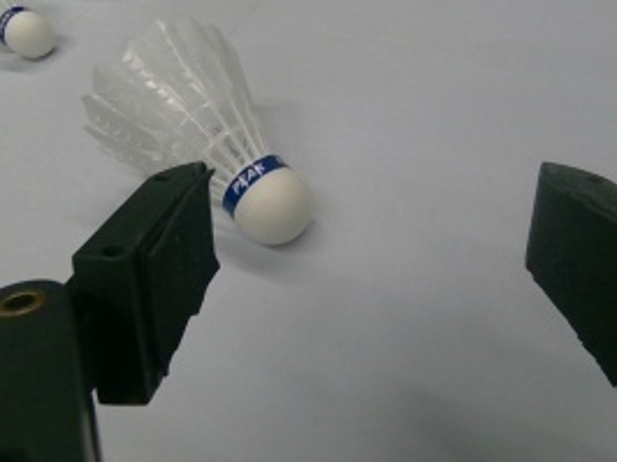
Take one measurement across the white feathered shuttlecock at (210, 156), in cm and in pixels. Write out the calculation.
Physical size ≈ 8.3 cm
Opposite edges: (127, 45), (275, 242)
Size in pixels = √((275 − 127)² + (242 − 45)²) = 246 px
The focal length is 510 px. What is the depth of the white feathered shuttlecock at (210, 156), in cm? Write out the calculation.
Distance from the camera = focal length × physical size ÷ size in pixels = 510 × 8.3 ÷ 246 = 17.2 cm
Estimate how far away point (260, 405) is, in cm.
13.6
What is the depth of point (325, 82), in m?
0.231
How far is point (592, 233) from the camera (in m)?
0.079
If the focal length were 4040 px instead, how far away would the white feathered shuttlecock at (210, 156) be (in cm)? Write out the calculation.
Distance from the camera = focal length × physical size ÷ size in pixels = 4040 × 8.3 ÷ 246 = 136.3 cm
